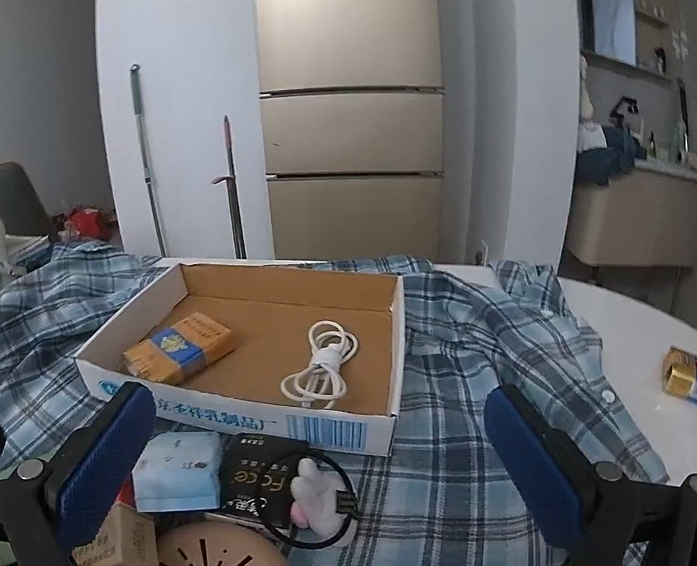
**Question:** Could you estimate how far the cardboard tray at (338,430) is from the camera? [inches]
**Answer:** ~8.8 inches.

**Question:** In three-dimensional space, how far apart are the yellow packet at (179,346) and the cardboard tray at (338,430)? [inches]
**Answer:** ~6.2 inches.

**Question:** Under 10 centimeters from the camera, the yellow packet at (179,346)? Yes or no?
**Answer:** No.

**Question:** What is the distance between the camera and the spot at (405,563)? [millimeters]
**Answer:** ~164 millimeters.

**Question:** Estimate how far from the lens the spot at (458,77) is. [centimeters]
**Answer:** ~140.8 centimeters.

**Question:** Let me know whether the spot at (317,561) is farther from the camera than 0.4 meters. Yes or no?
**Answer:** No.

